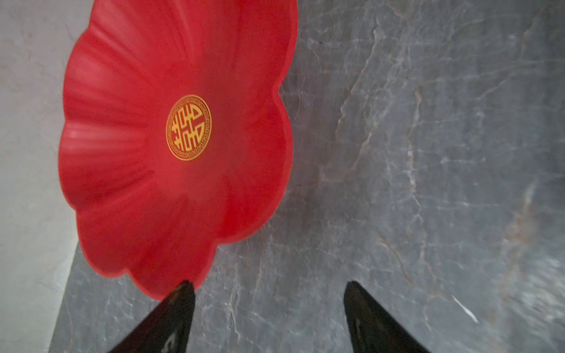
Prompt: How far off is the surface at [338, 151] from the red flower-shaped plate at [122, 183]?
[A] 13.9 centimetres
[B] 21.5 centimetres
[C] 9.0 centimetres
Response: [B] 21.5 centimetres

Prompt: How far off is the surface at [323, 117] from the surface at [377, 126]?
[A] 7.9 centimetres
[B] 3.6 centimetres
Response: [B] 3.6 centimetres

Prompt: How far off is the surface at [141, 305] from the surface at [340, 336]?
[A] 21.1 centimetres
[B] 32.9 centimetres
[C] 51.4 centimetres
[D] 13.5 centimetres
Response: [A] 21.1 centimetres

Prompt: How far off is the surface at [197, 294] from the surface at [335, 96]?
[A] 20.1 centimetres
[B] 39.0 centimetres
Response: [A] 20.1 centimetres

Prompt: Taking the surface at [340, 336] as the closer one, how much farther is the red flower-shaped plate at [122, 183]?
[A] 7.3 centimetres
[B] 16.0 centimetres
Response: [A] 7.3 centimetres

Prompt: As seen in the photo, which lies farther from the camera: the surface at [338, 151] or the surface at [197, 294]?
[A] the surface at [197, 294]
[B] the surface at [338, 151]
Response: [A] the surface at [197, 294]

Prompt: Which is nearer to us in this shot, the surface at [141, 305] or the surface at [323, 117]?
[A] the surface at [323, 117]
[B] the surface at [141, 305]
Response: [A] the surface at [323, 117]

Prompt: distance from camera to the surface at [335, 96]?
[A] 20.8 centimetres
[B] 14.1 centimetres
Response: [B] 14.1 centimetres

